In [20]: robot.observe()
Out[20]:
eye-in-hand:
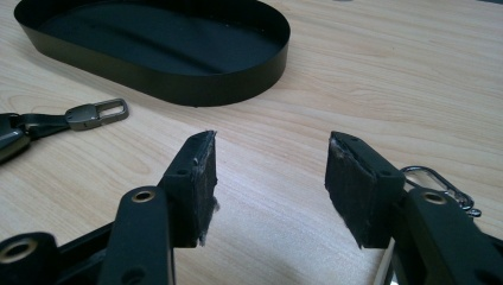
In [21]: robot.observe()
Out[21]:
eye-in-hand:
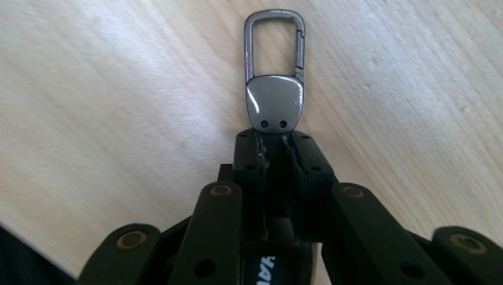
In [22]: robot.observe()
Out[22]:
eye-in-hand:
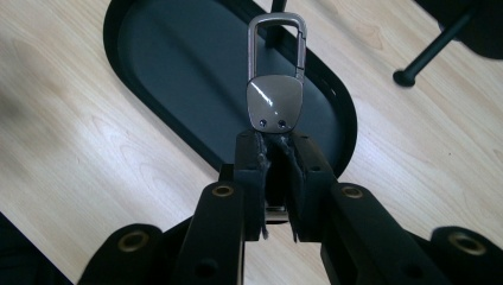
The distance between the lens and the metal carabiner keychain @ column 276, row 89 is 10 cm.
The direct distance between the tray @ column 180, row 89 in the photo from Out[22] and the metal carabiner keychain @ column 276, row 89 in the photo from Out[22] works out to 21 cm.
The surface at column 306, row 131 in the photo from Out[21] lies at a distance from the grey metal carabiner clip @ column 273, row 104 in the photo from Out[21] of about 3 cm.
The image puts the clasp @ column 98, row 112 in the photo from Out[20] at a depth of 19 cm.
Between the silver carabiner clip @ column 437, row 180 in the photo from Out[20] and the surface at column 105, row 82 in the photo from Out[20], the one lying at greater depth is the surface at column 105, row 82 in the photo from Out[20].
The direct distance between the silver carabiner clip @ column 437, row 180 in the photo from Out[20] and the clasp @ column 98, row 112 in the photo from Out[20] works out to 24 cm.
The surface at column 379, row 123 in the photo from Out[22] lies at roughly 29 cm from the camera.
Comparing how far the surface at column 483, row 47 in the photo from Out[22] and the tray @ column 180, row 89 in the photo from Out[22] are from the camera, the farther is the tray @ column 180, row 89 in the photo from Out[22].
